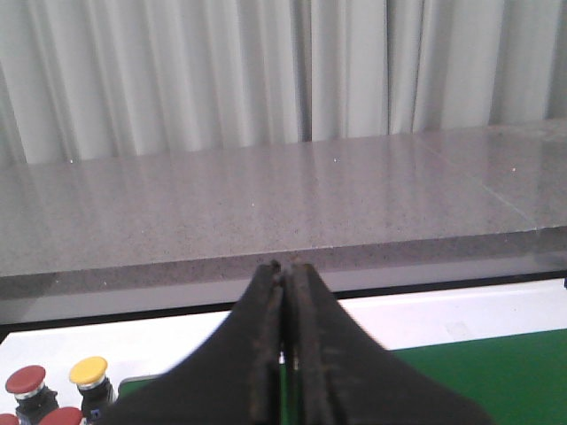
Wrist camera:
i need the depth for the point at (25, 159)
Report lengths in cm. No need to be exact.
123 cm.

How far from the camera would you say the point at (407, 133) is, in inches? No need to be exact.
48 in.

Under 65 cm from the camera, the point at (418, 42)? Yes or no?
No.

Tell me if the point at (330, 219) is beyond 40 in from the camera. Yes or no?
No.

